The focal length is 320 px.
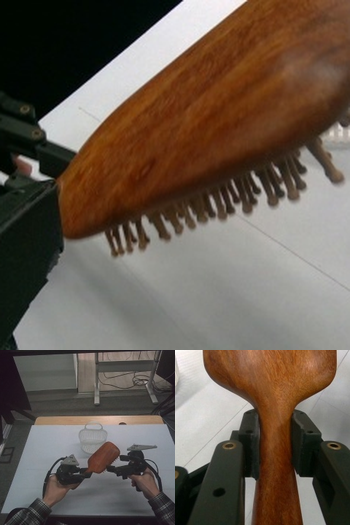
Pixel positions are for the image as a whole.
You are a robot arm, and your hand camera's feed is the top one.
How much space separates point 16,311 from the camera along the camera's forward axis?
0.226 ft

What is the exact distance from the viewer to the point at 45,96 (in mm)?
1204

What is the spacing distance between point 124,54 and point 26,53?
0.757m

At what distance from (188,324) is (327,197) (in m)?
0.136

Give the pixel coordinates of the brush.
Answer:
(222, 117)

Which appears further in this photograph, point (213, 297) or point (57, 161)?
point (213, 297)

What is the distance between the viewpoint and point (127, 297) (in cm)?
25.2

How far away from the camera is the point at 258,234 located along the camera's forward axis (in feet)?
0.780

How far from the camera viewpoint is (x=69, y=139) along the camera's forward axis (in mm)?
427

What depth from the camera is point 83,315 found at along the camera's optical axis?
259 millimetres

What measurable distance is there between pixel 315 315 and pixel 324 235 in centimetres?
5.4

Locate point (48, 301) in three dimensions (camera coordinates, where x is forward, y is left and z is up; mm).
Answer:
(283, 111, -111)

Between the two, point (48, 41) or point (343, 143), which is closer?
point (343, 143)

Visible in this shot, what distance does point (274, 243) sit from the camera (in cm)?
22.8

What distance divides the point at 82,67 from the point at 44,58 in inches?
5.52

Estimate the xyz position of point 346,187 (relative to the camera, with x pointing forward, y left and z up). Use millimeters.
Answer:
(230, -128, -9)

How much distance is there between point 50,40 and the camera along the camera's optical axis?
3.675 feet

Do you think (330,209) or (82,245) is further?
(82,245)
